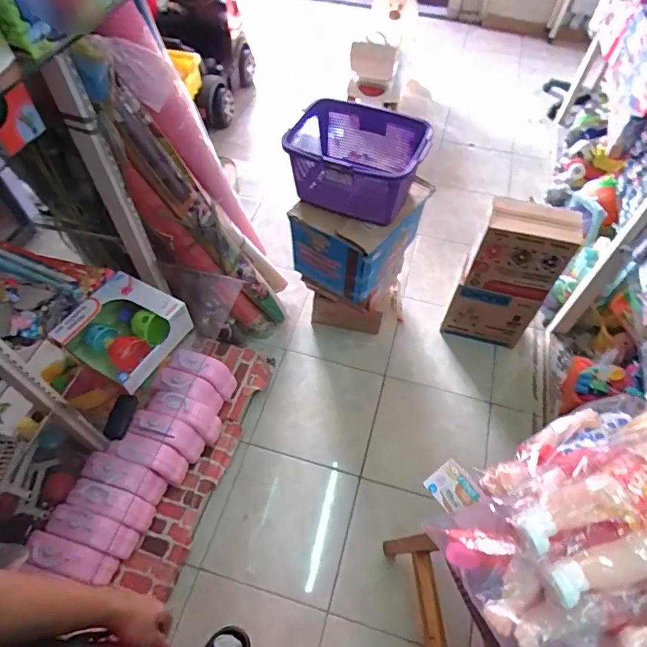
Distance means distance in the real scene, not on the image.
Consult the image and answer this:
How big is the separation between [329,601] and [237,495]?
0.408 meters

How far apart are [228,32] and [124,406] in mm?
2063

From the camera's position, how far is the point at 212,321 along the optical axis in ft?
5.210

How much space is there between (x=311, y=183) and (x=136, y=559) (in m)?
1.170

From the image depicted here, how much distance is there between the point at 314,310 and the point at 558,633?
1381 mm

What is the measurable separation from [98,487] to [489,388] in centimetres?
131.0

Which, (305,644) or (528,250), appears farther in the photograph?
(528,250)

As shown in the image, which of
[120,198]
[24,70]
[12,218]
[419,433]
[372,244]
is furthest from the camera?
[12,218]

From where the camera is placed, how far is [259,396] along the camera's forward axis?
1585mm

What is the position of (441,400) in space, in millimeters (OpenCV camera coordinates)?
(432, 280, 1642)

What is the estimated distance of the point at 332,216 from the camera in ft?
4.470

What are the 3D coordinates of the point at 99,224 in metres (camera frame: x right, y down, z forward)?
(-0.665, -0.295, 1.335)

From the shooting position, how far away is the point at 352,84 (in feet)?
7.198

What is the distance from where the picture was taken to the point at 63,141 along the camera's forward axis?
1.044m

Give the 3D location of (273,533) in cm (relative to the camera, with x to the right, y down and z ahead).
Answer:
(-15.5, 64.5, 138.0)

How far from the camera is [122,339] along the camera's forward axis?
1.096 metres

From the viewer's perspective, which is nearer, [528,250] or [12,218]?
[528,250]

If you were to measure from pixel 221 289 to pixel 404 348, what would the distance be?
2.466ft

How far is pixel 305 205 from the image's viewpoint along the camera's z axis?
1.383 metres

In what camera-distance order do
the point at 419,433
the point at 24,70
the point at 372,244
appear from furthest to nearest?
the point at 419,433
the point at 372,244
the point at 24,70

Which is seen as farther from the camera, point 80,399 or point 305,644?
point 80,399

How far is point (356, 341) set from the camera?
1.731 meters

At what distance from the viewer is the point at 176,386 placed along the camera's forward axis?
1358 mm
